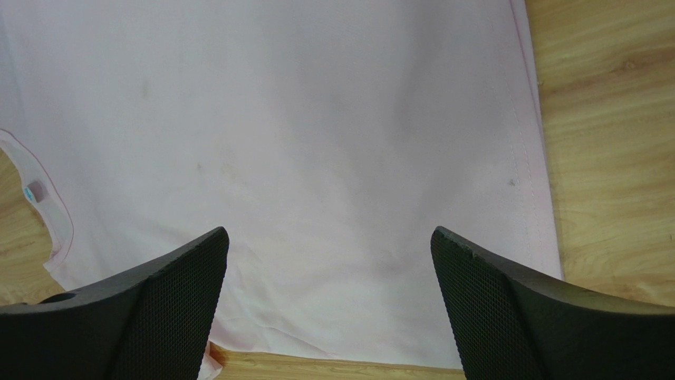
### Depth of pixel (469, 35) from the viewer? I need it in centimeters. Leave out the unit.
18.7

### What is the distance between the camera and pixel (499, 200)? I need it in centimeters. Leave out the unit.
21.1

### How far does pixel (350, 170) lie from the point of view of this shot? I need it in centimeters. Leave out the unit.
24.5

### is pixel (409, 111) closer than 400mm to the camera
yes

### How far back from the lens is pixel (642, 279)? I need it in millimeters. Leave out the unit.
194

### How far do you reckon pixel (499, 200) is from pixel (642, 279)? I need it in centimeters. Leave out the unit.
8.9

